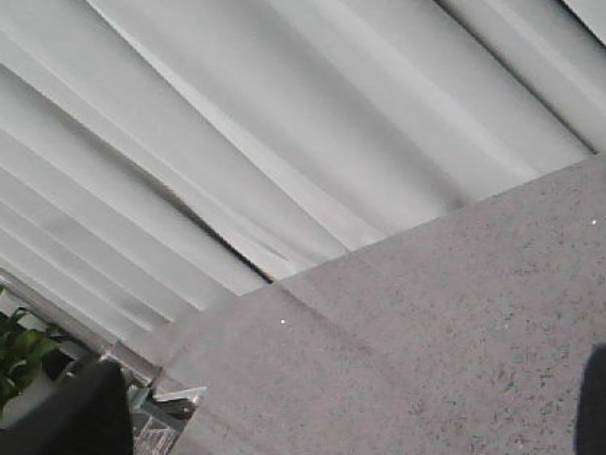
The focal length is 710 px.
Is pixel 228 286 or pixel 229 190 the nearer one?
pixel 229 190

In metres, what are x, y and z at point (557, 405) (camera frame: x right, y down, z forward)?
(0.156, 0.109, 0.430)

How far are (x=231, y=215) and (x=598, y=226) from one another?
20.75 inches

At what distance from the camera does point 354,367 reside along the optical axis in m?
0.683

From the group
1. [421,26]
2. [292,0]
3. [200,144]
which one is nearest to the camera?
[421,26]

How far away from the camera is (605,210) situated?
0.521 m

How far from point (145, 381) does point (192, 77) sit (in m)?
0.651

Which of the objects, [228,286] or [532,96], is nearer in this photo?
[532,96]

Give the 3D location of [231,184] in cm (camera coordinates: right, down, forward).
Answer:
(-8.8, -5.3, 88.6)

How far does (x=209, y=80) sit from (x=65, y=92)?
0.248 metres

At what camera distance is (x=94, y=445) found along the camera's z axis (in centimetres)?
10.4

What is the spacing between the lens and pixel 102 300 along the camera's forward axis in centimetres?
151.7

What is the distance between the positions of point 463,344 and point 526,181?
0.606 ft

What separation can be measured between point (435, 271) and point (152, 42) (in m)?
0.369

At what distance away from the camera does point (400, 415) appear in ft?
1.847

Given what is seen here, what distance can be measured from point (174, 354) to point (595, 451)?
1196mm

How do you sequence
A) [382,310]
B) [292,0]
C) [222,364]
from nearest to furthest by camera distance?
[292,0] < [382,310] < [222,364]

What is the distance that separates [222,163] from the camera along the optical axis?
86.5 cm

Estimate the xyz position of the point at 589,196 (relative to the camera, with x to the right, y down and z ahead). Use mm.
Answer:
(227, -25, 550)

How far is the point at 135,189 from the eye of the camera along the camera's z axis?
3.435ft

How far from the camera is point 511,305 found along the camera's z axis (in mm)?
539

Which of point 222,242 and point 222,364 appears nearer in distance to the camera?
point 222,364

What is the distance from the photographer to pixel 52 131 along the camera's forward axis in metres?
1.024
